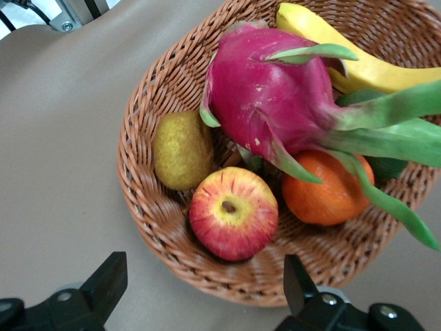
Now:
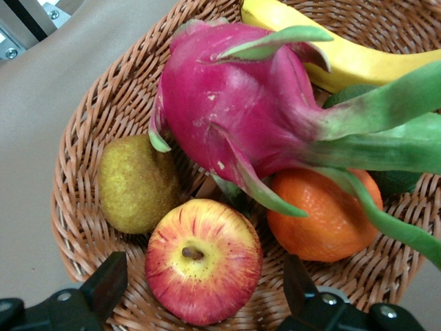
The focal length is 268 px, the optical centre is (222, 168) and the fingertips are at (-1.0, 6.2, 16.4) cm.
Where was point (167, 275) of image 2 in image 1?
[209, 220]
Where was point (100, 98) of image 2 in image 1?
[158, 77]
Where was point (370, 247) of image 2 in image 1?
[359, 218]
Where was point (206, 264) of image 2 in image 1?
[239, 215]
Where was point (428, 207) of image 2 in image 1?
[408, 191]
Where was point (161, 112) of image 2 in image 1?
[210, 95]
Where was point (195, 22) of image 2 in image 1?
[243, 23]
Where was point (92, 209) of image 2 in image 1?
[146, 167]
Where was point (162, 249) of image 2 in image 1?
[206, 201]
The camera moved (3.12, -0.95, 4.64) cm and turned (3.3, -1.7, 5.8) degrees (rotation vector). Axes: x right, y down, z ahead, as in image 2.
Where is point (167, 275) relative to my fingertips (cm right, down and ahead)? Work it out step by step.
Same point in image 1: (209, 220)
Lens distortion: small
With the camera's turn undone = (209, 220) rotated by (-3.3, 1.7, -5.8) degrees = (223, 237)
Disparity in x = 223 - 167 = 56 px
Pixels from centre = 223 - 222 = 1 px
Depth = (focal length × move right - pixels from centre × move ahead) / disparity = (268 × 3.12 - 1 × 4.64) / 56 = (836.16 - 4.64) / 56 = 831.52 / 56 = 14.8 cm
Right of the camera = (x - centre x) × depth / focal length = (167 - 222) × 14.8 / 268 = -3.0 cm
Down from the camera = (y - centre y) × depth / focal length = (275 - 168) × 14.8 / 268 = 5.9 cm
From the fingertips = (right, down, depth) - fingertips = (-3.0, 5.9, 14.8) - (-1.0, 6.2, 16.4) = (-2.0, -0.3, -1.6) cm
Between the fingers? maybe
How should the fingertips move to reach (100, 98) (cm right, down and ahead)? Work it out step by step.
Same point in image 1: (158, 77)
Lens distortion: small
With the camera's turn undone = (158, 77) rotated by (-3.3, 1.7, -5.8) degrees = (159, 101)
Disparity in x = 159 - 100 = 59 px
Pixels from centre = 159 - 222 = -63 px
Depth = (focal length × move right - pixels from centre × move ahead) / disparity = (268 × 3.12 - (-63) × 4.64) / 59 = (836.16 - (-292.32)) / 59 = 1128.48 / 59 = 19.1 cm
Right of the camera = (x - centre x) × depth / focal length = (100 - 222) × 19.1 / 268 = -8.7 cm
Down from the camera = (y - centre y) × depth / focal length = (98 - 168) × 19.1 / 268 = -5.0 cm
From the fingertips = (right, down, depth) - fingertips = (-8.7, -5.0, 19.1) - (-1.0, 6.2, 16.4) = (-7.7, -11.2, 2.7) cm
Between the fingers? no
